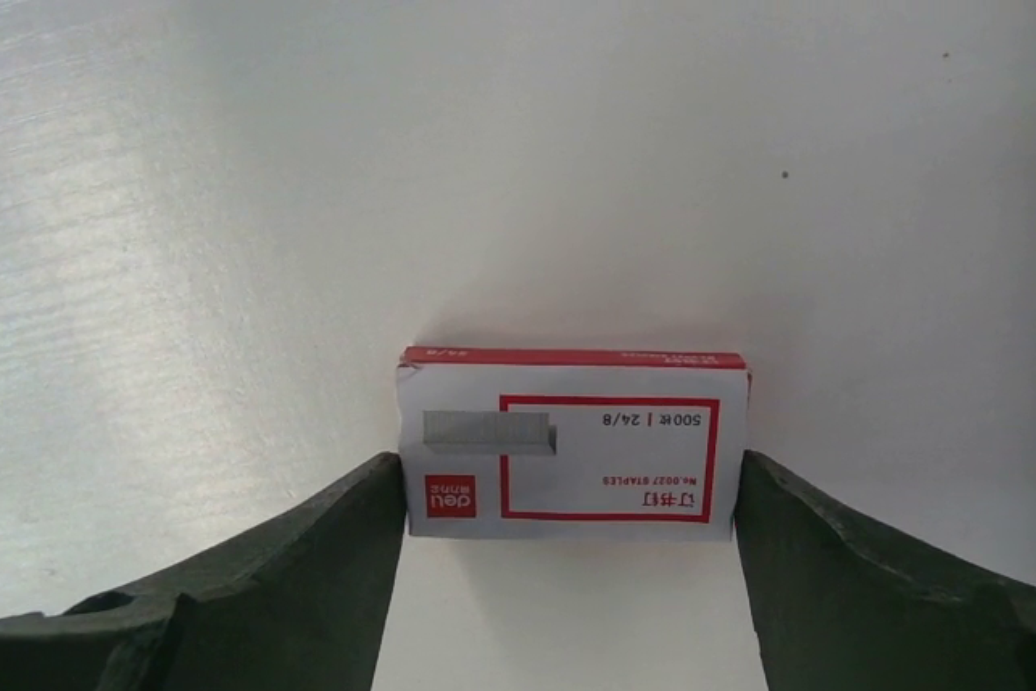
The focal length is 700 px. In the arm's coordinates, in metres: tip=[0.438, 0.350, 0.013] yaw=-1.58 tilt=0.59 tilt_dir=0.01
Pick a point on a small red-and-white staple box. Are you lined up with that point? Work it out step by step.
Small red-and-white staple box: pixel (567, 442)
Where the gripper would land: (567, 466)
Gap right in the picture ≈ 0.000 m
Gap up in the picture ≈ 0.011 m
Picture right, in the arm's axes = (cos(yaw), sin(yaw)) = (cos(-1.58), sin(-1.58)) = (-0.009, -1.000)
Picture up, in the arm's axes = (-sin(yaw), cos(yaw)) = (1.000, -0.009)
Move = gap right × picture right + gap up × picture up = 0.000 × (-0.009, -1.000) + 0.011 × (1.000, -0.009) = (0.011, 0.000) m
Goal = tip + move = (0.438, 0.350) + (0.011, 0.000) = (0.449, 0.350) m
Distance to move = √(0.011² + 0.000²) = 0.011 m
Lined up (within 0.02 m)? 0.011 < 0.02, so yes
